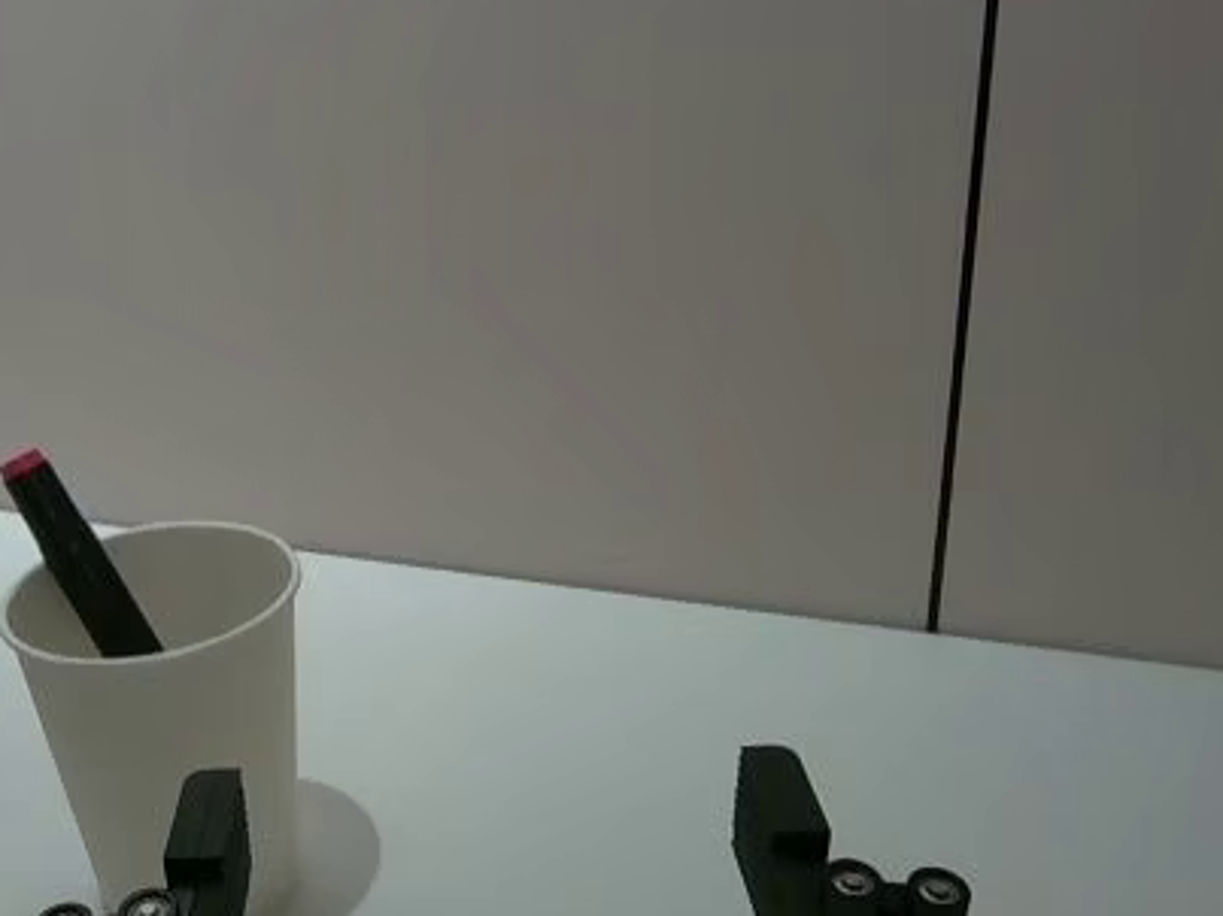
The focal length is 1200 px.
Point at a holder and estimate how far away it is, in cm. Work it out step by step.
Location: (159, 702)
Opposite edges: (44, 735), (295, 735)
Size in pixels = 295 - 44 = 251 px
Physical size ~ 7.3 cm
Depth = focal length * physical size / size in pixels = 1200 * 7.3 / 251 = 34.9 cm
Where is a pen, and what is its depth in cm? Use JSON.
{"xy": [77, 553], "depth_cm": 37.2}
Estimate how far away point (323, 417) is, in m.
0.60
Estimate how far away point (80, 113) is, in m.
0.58
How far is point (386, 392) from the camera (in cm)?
57.9
